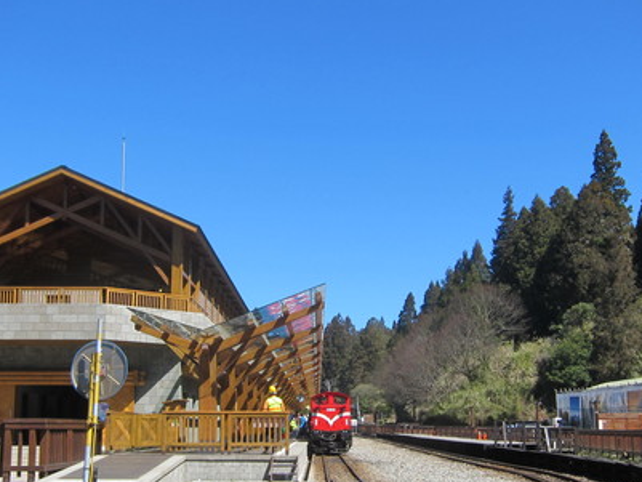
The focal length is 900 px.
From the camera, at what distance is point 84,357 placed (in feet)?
43.3

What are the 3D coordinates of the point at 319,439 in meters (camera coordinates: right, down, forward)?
(-0.06, 7.10, 31.94)

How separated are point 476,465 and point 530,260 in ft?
165

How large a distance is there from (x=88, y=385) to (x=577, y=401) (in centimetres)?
3757

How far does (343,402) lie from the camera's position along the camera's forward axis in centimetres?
3230

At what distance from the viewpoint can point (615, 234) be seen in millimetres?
65599

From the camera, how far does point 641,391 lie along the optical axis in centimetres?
3941

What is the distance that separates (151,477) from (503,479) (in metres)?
9.25

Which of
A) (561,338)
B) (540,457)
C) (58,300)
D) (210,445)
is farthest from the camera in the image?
(561,338)

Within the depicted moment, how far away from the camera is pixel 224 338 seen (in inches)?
861

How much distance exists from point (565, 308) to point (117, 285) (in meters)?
41.1

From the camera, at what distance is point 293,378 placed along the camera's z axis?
51616mm

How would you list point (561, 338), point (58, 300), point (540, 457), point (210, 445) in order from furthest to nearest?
point (561, 338), point (58, 300), point (540, 457), point (210, 445)

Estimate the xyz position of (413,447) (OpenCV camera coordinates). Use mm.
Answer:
(4699, 10456, 45110)

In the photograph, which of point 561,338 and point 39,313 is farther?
point 561,338

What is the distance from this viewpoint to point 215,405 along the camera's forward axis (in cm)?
2392

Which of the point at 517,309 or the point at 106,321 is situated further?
the point at 517,309

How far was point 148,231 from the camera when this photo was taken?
1392 inches

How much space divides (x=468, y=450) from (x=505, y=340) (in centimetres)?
3730

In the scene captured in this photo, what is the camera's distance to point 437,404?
69477 mm

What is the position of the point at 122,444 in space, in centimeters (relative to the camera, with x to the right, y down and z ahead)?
(-483, 495, 2182)

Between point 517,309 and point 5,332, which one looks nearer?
point 5,332

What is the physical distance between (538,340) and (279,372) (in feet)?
105
